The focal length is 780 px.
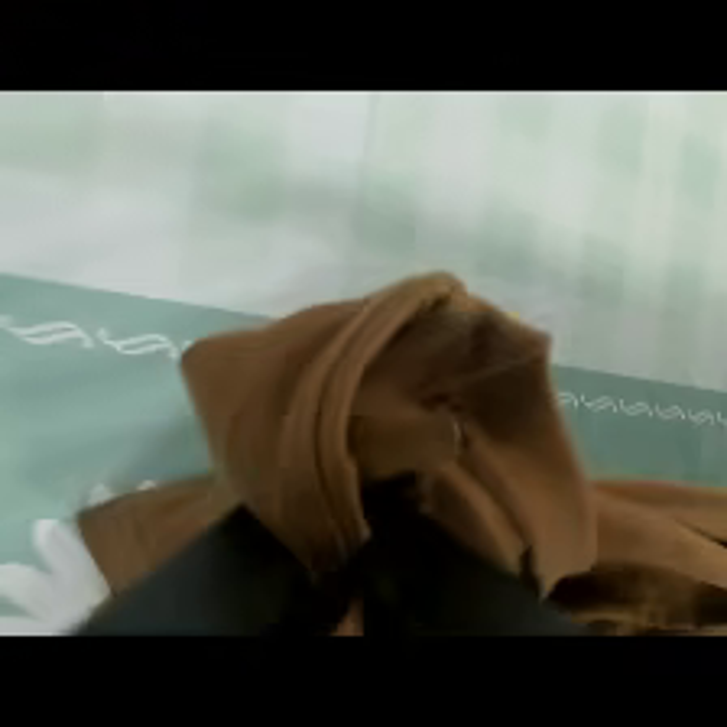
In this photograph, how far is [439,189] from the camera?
381 mm

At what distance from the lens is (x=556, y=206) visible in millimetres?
425

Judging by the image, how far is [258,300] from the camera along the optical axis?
33.0 centimetres

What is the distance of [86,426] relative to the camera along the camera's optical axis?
0.952 ft

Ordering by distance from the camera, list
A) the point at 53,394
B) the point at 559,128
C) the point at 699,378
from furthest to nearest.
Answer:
the point at 699,378 → the point at 559,128 → the point at 53,394

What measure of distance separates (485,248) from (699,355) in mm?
201

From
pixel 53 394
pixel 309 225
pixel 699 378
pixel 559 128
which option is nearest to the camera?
pixel 53 394

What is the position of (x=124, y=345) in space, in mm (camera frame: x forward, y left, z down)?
(298, 82, -12)

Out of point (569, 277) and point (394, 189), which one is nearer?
point (394, 189)

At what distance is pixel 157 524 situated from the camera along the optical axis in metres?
0.296

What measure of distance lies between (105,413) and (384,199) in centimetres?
16.1

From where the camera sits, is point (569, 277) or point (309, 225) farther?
point (569, 277)

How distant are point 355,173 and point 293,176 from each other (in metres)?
0.032

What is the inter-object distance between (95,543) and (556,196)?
29.6 centimetres

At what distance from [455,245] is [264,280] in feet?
0.358

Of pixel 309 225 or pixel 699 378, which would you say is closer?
pixel 309 225

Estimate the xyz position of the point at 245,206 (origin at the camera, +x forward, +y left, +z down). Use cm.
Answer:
(32.5, 3.9, -7.1)

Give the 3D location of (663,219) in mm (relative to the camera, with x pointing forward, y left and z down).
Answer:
(477, -199, -96)

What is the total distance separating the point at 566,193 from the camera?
1.407ft

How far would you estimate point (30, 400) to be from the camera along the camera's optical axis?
27.9cm

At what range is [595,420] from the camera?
45.4cm

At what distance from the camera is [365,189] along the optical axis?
1.171 ft
